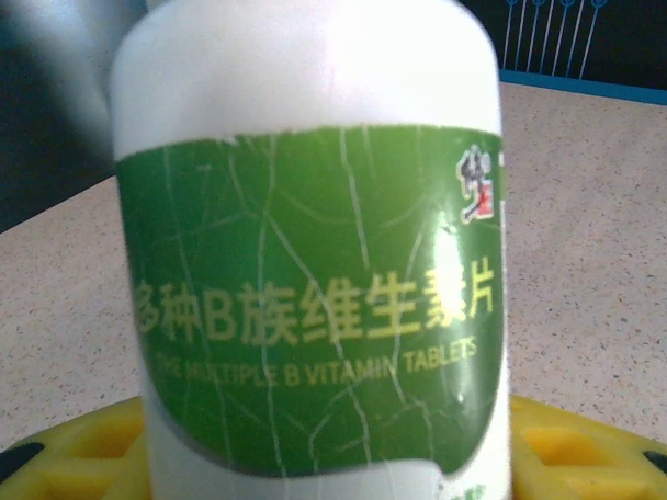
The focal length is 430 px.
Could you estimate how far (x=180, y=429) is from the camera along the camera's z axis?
51 mm

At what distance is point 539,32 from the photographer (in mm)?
583

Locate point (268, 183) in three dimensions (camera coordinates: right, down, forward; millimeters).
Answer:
(-7, -7, 46)

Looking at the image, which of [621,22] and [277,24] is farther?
[621,22]

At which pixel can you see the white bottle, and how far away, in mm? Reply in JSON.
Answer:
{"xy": [314, 94], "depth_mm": 46}

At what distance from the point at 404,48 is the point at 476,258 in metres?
0.026

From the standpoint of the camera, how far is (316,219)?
0.046 m

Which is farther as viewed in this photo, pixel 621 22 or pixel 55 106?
pixel 621 22

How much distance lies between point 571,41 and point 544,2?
2.43 inches

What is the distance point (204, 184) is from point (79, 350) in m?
0.343

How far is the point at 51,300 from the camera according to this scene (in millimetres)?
375

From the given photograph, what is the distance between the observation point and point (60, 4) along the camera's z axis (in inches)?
17.42

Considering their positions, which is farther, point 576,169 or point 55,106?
point 55,106

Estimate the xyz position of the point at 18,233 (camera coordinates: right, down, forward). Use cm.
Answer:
(-35.0, -1.9, 47.0)

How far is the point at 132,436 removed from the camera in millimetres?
70

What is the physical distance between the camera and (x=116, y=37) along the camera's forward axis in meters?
0.492

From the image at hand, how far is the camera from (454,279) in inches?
1.99

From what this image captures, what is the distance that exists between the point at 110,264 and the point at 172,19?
0.405m
